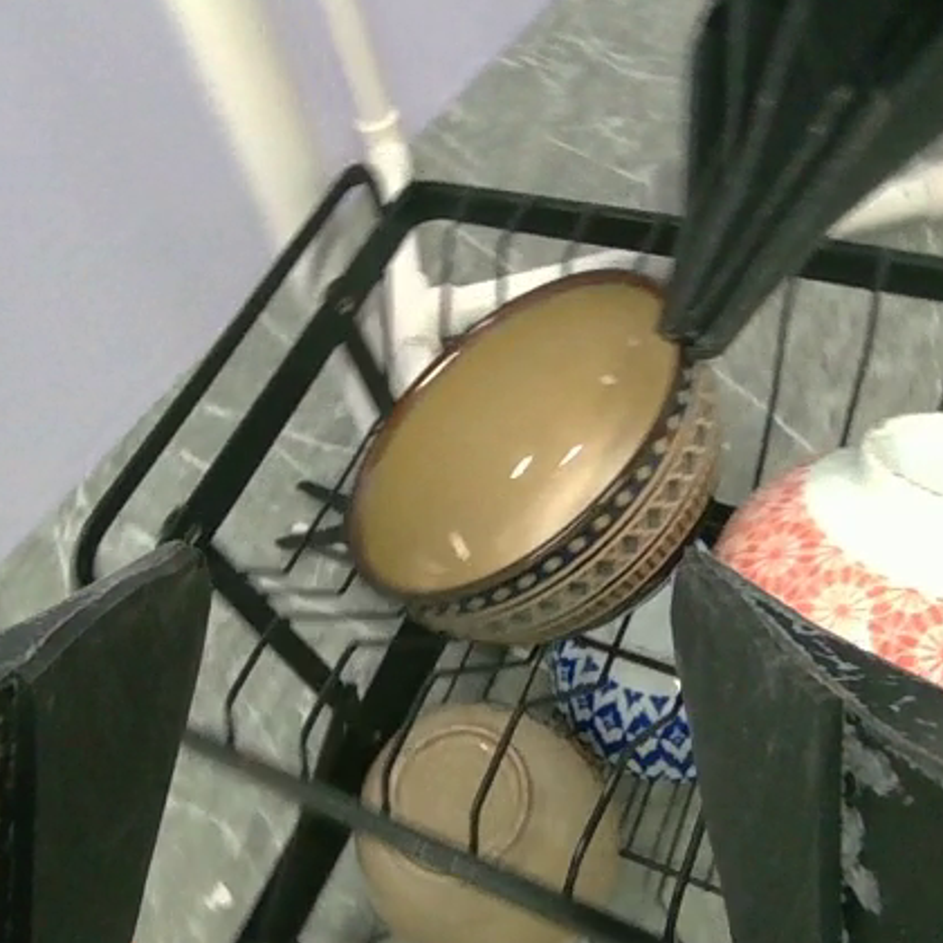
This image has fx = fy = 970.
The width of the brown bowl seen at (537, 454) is 101 mm.
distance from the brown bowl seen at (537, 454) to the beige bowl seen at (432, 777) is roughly 197 mm
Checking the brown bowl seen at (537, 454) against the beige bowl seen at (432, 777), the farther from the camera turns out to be the beige bowl.
